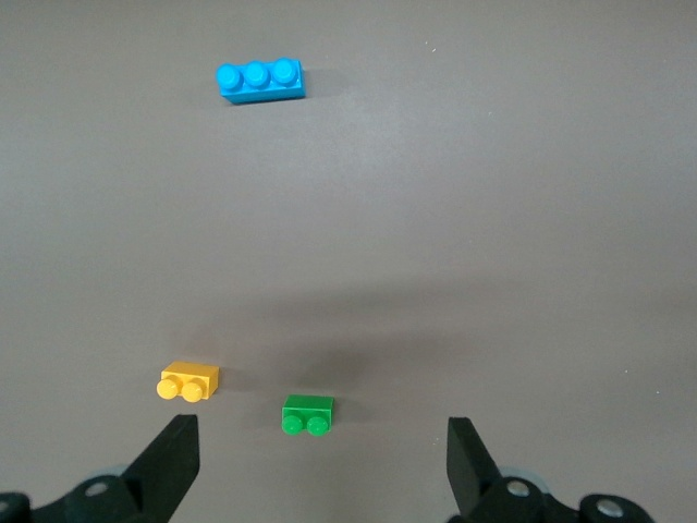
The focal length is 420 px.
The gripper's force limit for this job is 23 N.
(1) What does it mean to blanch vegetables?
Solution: Boil briefly, then cool in ice water.
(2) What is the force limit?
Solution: The gripper's force limit is 23 N.
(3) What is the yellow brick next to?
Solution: The yellow brick is next to the green brick.
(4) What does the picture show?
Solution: Three toy bricks, one blue, one yellow and one green, lie on a plain grey surface with two black gripper fingers at the bottom edge.
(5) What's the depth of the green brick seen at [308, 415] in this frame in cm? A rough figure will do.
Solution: 54 cm
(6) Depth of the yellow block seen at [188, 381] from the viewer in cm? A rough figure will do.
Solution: 53 cm
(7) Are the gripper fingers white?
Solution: No, they are black.
